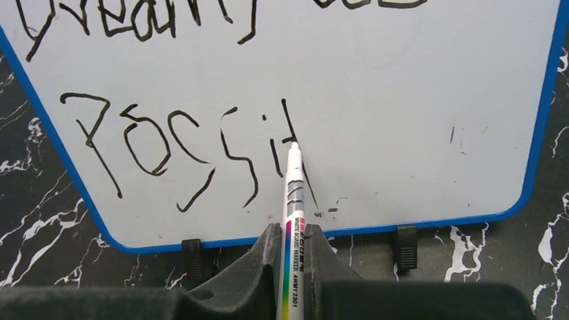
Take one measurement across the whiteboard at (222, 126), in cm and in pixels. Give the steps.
Physical size ≈ 29.9 cm
Endpoints: (45, 126), (543, 126)
Size in pixels = 543 − 45 = 498 px
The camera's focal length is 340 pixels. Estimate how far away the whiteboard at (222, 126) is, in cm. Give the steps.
Depth = focal length × physical size / size in pixels = 340 × 29.9 / 498 = 20.4 cm
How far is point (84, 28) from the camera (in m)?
0.18
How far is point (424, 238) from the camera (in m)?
0.25
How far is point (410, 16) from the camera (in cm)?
17.1
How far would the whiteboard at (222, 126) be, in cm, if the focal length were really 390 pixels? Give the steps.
Depth = focal length × physical size / size in pixels = 390 × 29.9 / 498 = 23.4 cm
